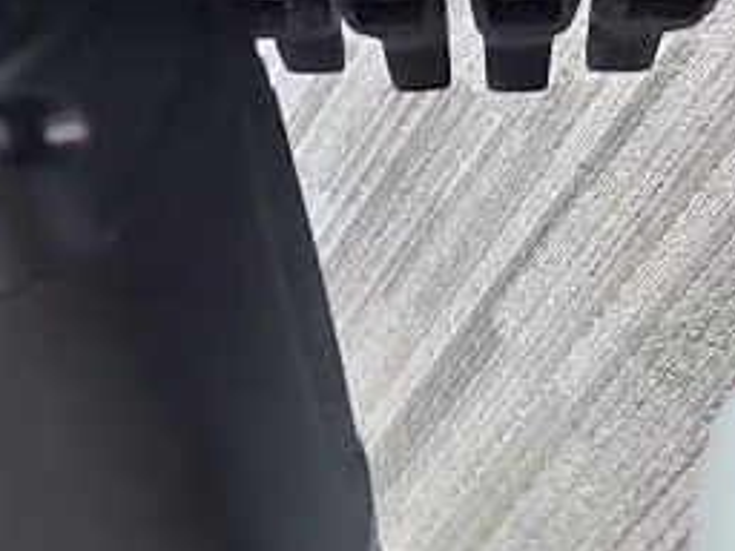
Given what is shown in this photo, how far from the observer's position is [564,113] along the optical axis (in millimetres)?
599

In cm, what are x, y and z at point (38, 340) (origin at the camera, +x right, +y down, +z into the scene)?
(-1.8, 0.3, 4.9)

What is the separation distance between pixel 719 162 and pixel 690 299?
3.60 inches

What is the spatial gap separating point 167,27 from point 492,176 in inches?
23.08

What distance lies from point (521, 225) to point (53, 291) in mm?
584

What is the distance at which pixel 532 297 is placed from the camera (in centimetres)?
61.1

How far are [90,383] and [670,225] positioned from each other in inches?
21.84

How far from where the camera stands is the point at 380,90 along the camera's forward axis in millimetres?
681

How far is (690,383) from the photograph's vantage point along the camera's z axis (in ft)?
1.81

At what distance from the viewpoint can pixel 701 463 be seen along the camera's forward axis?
21.66 inches

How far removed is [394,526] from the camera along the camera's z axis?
2.200 feet

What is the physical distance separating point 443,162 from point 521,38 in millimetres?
535

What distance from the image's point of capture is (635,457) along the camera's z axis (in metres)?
0.57

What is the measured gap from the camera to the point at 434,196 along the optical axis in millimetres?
654

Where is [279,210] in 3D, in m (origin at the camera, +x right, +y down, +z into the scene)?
(-0.007, -0.005, 0.070)

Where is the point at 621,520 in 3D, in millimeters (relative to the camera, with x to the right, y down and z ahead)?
(170, 161, 577)

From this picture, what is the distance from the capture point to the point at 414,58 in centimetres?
13.2
